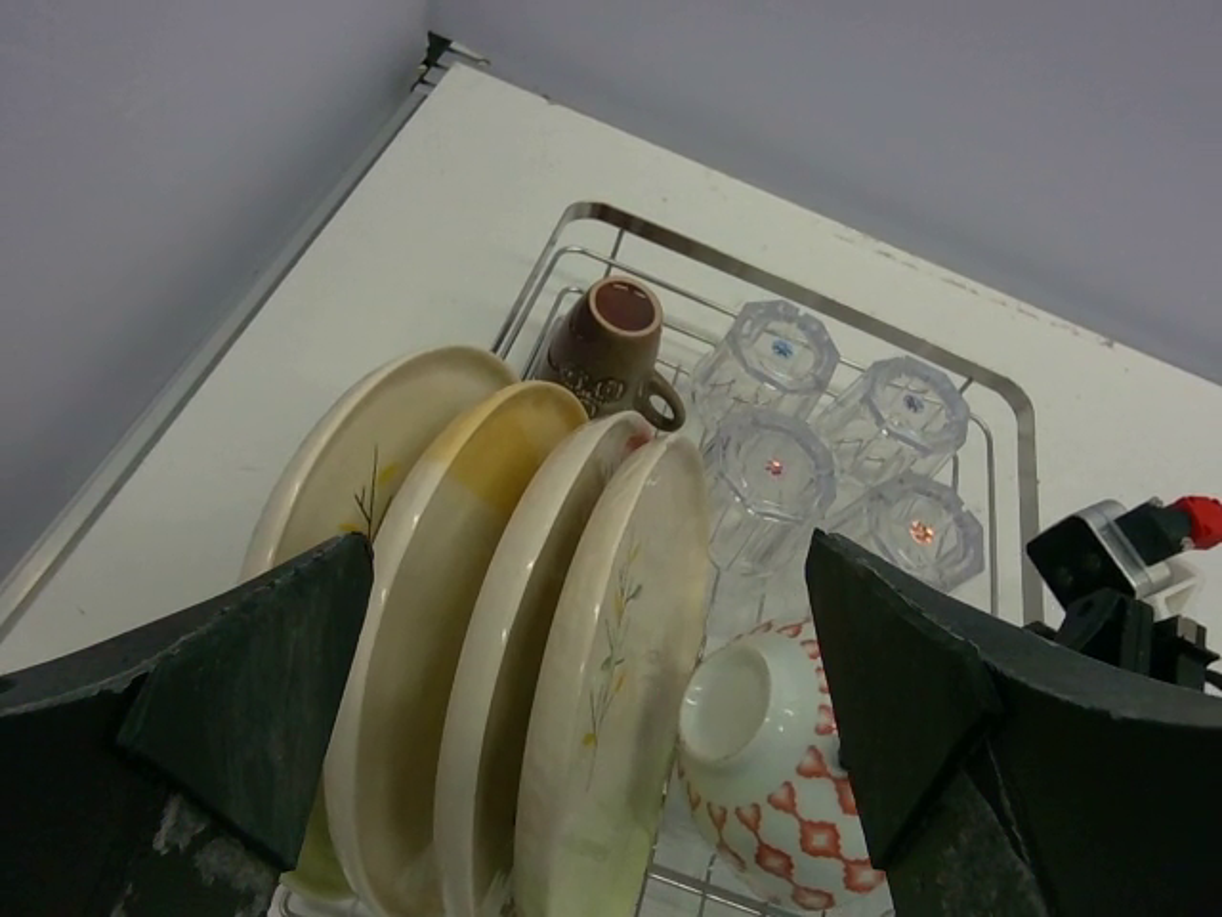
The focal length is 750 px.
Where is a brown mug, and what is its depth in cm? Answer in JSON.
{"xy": [604, 344], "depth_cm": 39.2}
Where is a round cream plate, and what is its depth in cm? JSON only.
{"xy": [510, 619], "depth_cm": 20.0}
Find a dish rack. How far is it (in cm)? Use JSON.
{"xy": [701, 285], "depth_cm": 58.9}
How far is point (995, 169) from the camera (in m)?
0.62
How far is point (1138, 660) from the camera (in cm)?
25.9
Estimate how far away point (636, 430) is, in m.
0.30
